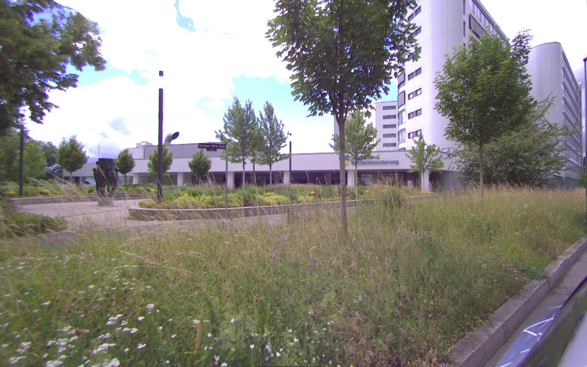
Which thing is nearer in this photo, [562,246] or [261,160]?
[562,246]

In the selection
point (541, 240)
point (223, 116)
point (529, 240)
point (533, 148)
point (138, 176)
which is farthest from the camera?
point (138, 176)

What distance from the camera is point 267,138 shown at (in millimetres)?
22857

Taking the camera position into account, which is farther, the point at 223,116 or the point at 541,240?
the point at 223,116

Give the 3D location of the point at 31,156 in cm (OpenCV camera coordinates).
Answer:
(-3182, -281, 3740)

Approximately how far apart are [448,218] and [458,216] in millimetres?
220

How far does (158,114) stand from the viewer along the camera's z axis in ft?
43.9

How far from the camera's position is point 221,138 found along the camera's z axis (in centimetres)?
2010

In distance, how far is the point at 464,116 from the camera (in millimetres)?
11917

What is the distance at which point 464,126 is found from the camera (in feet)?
39.6

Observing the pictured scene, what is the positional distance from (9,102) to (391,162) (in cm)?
3847

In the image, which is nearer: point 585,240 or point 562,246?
point 562,246

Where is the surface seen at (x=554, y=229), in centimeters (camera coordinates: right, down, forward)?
(617, 111, 707)

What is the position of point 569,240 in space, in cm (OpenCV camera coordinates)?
(641, 134, 695)

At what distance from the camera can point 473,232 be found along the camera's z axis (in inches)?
250

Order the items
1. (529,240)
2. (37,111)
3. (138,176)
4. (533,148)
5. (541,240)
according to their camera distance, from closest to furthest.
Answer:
(541,240) < (529,240) < (37,111) < (533,148) < (138,176)

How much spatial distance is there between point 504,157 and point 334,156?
86.7 ft

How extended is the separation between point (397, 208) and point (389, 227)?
1464 mm

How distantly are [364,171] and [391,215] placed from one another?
4200 centimetres

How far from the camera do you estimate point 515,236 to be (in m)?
5.81

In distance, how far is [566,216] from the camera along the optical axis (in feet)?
29.8

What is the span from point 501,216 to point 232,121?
15.9 metres

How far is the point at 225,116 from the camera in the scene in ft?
67.6
